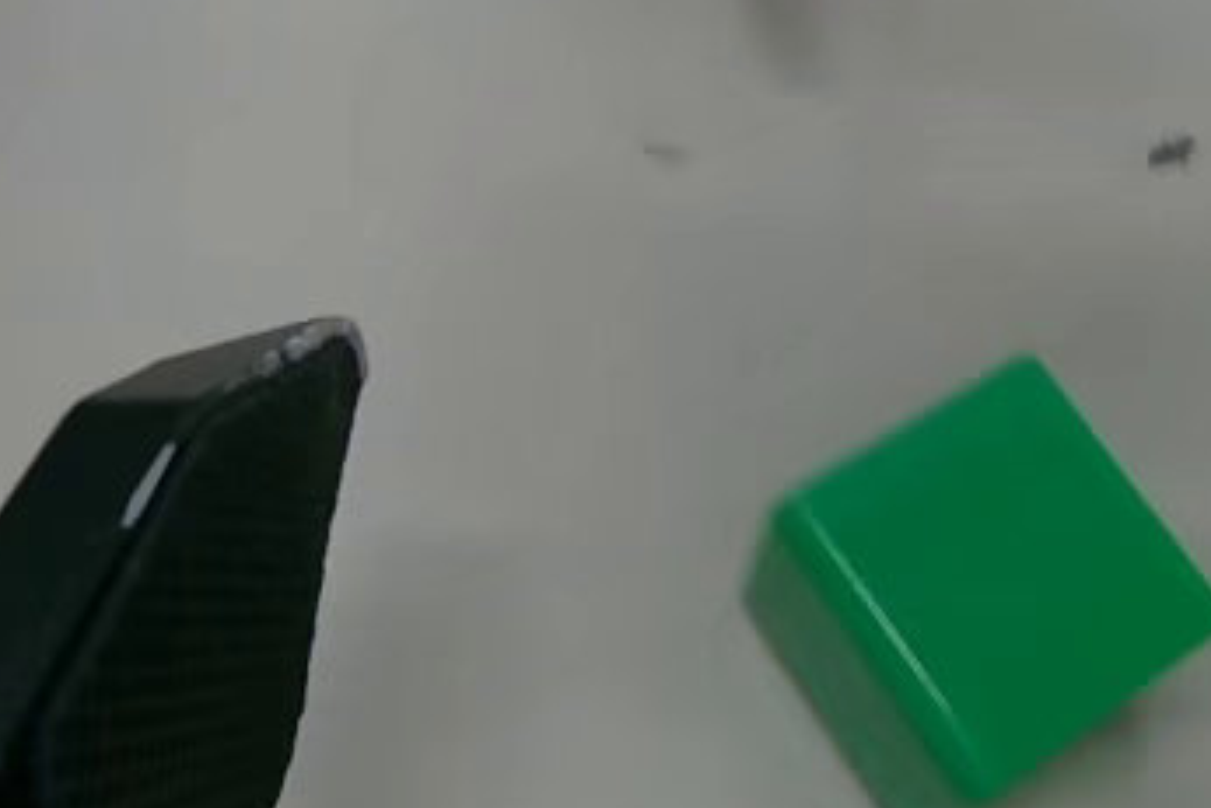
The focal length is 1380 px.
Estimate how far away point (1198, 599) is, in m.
0.11
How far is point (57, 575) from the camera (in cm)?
6.3
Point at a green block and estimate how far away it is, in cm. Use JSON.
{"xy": [967, 589], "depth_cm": 10.8}
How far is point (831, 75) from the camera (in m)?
0.17
